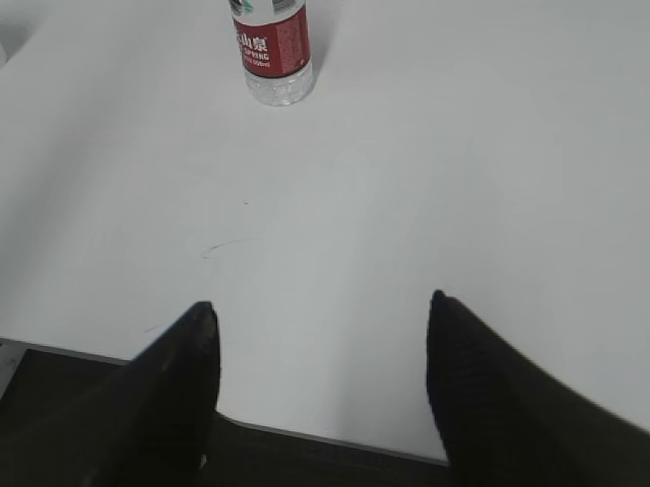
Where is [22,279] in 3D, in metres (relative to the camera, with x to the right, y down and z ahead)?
(-0.215, 0.039, 0.355)

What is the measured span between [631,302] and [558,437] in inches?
12.15

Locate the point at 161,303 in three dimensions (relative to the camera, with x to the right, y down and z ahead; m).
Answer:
(-0.113, 0.054, 0.341)

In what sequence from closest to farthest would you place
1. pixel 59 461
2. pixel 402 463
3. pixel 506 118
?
pixel 59 461
pixel 402 463
pixel 506 118

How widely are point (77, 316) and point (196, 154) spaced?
15.4 cm

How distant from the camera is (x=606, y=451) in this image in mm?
65

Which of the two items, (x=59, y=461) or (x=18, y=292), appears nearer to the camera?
(x=59, y=461)

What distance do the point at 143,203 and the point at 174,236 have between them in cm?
4.3

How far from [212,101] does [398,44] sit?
0.193 metres

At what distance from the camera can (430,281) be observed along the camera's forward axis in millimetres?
341

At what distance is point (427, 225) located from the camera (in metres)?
0.366

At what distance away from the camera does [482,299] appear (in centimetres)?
33.2

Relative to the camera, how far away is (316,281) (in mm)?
344

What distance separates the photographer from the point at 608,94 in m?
0.442

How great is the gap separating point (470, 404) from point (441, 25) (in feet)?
1.594

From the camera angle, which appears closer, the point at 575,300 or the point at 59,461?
the point at 59,461

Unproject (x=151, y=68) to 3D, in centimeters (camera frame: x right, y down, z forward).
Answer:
(-16.9, -15.1, 48.5)

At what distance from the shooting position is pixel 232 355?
0.319 meters

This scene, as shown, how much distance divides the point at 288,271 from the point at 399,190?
109 millimetres

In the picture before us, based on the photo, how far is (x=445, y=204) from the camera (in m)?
0.376

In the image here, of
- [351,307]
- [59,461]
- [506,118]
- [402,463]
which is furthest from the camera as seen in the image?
[506,118]

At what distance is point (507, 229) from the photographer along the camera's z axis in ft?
1.184

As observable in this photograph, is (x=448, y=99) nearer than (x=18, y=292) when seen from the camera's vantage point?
No
